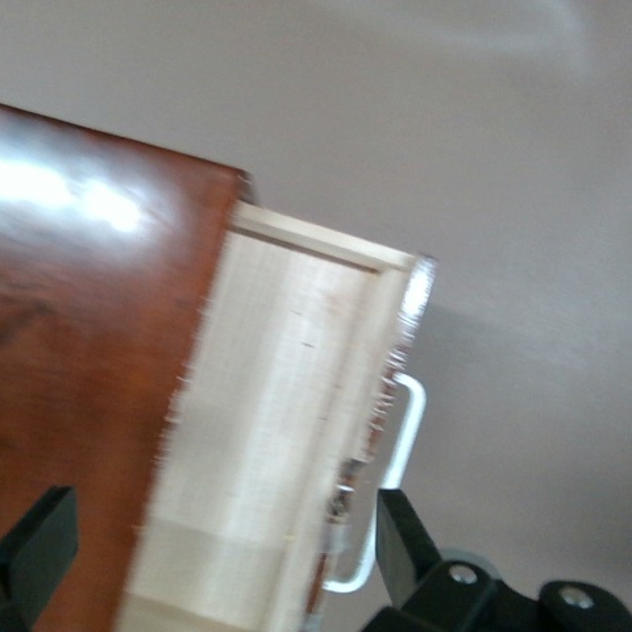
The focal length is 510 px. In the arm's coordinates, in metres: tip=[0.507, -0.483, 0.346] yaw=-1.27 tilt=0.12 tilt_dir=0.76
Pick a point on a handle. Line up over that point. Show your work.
Handle: pixel (399, 461)
Spot straight below the gripper: (261, 407)
Error right in the image ≈ 0.132 m
Error up in the image ≈ -0.075 m
Image right, in the arm's axes = (cos(yaw), sin(yaw)) = (cos(-1.27), sin(-1.27)) = (0.296, -0.955)
Image up, in the arm's axes = (-sin(yaw), cos(yaw)) = (0.955, 0.296)
Move = error right × image right + error up × image up = 0.132 × (0.296, -0.955) + (-0.075) × (0.955, 0.296) = (-0.033, -0.148) m
New position = tip + move = (0.507, -0.483) + (-0.033, -0.148) = (0.474, -0.631) m
Distance to move = √((-0.033)² + (-0.148)²) = 0.152 m
Already lined up (within 0.02 m)? 0.152 ≥ 0.02, so no
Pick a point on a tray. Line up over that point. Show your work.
Tray: pixel (267, 435)
Spot straight below the gripper: (261, 407)
Error right in the image ≈ 0.005 m
Error up in the image ≈ -0.021 m
Image right, in the arm's axes = (cos(yaw), sin(yaw)) = (cos(-1.27), sin(-1.27)) = (0.296, -0.955)
Image up, in the arm's axes = (-sin(yaw), cos(yaw)) = (0.955, 0.296)
Move = error right × image right + error up × image up = 0.005 × (0.296, -0.955) + (-0.021) × (0.955, 0.296) = (-0.019, -0.011) m
New position = tip + move = (0.507, -0.483) + (-0.019, -0.011) = (0.488, -0.494) m
Distance to move = √((-0.019)² + (-0.011)²) = 0.022 m
Already lined up (within 0.02 m)? 0.022 ≥ 0.02, so no
